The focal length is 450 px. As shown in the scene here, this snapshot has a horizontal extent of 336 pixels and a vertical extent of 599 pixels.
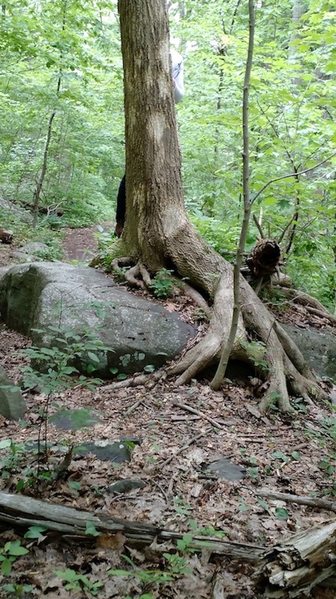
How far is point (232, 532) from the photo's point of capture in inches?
108

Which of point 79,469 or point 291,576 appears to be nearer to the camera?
point 291,576

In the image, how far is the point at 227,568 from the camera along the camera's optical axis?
2505mm

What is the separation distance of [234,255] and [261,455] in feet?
10.9

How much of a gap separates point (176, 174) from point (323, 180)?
2.17 metres

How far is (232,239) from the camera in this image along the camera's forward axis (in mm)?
6660

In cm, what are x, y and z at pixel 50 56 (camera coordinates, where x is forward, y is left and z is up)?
(874, 232, 481)

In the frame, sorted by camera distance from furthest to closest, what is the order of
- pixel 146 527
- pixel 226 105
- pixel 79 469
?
pixel 226 105
pixel 79 469
pixel 146 527

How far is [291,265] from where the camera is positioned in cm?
719

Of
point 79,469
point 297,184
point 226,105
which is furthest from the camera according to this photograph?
point 226,105

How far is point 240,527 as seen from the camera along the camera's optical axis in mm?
2806

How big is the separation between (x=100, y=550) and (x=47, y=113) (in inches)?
477

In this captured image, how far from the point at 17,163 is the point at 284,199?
1127 centimetres

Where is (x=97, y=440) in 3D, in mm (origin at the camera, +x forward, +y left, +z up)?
(3612, 552, -1088)

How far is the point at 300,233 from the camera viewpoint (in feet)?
22.5

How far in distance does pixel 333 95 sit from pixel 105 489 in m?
5.80

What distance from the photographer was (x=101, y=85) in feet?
44.2

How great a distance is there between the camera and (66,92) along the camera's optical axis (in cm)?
1070

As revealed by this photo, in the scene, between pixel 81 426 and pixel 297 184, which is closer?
pixel 81 426

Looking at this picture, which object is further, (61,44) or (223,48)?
(223,48)

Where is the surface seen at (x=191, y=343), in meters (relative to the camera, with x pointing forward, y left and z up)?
(5.04, -0.26, -0.48)

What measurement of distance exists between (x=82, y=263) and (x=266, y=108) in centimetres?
369

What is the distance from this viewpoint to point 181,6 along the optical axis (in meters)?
16.1
